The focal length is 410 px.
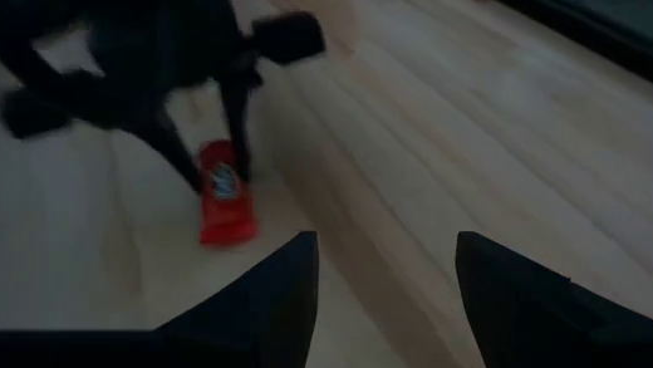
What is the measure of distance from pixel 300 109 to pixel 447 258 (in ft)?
0.584

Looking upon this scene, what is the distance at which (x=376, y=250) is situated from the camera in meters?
0.249

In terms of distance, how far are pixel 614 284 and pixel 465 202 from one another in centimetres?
9.2

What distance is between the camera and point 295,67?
1.267ft

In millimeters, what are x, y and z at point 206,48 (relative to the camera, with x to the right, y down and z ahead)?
(-60, -68, 208)

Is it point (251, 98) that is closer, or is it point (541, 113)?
point (541, 113)

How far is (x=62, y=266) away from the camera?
0.955 ft

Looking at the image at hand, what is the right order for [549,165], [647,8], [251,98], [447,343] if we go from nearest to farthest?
[447,343]
[549,165]
[251,98]
[647,8]

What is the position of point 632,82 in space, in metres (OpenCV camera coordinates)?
(0.233, -0.078, 0.292)

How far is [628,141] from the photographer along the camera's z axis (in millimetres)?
260

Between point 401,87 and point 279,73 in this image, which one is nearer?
point 401,87

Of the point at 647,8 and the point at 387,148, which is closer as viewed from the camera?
the point at 387,148

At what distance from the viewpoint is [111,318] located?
0.258 metres

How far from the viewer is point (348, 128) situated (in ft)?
1.050

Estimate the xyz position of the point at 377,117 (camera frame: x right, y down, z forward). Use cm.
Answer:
(4.1, -5.3, 32.2)

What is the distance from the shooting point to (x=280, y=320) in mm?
69

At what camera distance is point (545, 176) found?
257 mm

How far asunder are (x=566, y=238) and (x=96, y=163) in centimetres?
35.8

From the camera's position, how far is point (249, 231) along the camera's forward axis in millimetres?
272

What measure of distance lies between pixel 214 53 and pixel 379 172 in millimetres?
134

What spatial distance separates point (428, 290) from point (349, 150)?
123mm

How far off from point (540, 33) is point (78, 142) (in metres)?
0.424

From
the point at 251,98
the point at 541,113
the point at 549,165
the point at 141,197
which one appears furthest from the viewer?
the point at 251,98
